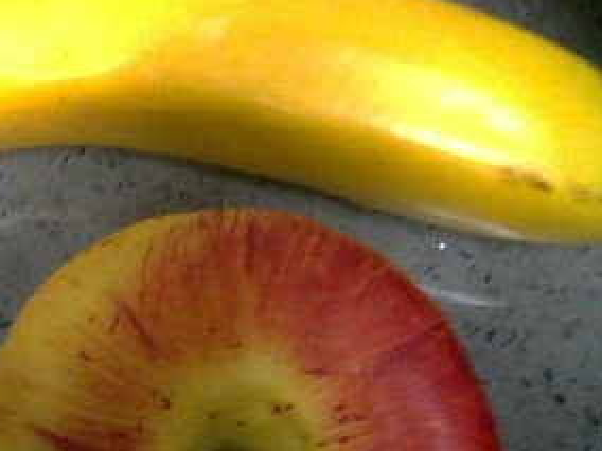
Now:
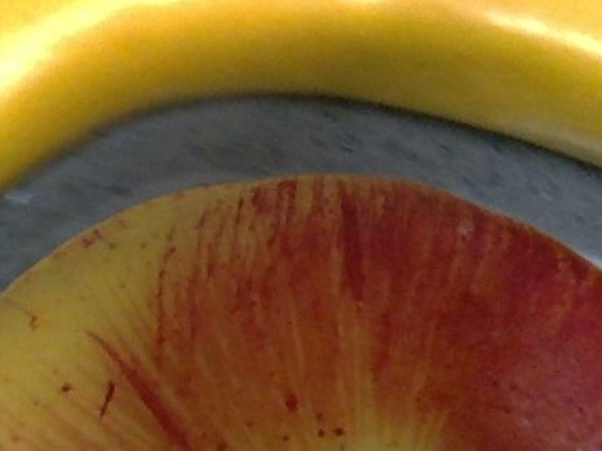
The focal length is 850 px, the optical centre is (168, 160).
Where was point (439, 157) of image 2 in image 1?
[208, 197]
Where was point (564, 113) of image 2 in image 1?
[291, 160]
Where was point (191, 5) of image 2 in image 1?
out of view
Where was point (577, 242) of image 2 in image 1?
hidden
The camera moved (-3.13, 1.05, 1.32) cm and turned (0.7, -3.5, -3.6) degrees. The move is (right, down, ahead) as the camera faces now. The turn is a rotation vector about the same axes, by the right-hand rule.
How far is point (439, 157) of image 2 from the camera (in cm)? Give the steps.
Same point in image 1: (208, 197)
Lens distortion: small
Without the rotation = (208, 197) rotated by (-0.7, 3.5, 3.6) degrees = (258, 212)
Parallax in x = 258 − 439 = -181 px
Pixels from centre = 258 − 168 = 90 px
Depth = (focal length × move right − pixels from centre × move ahead) / parallax = (850 × (-3.13) − 90 × 1.32) / (-181) = (-2660.5 − 118.8) / (-181) = -2779.3 / (-181) = 15.4 cm
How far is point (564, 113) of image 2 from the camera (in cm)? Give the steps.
Same point in image 1: (291, 160)
Lens distortion: small
Without the rotation = (291, 160) rotated by (-0.7, 3.5, 3.6) degrees = (344, 180)
Parallax in x = 344 − 564 = -220 px
Pixels from centre = 344 − 168 = 176 px
Depth = (focal length × move right − pixels from centre × move ahead) / parallax = (850 × (-3.13) − 176 × 1.32) / (-220) = (-2660.5 − 232.32) / (-220) = -2892.82 / (-220) = 13.1 cm
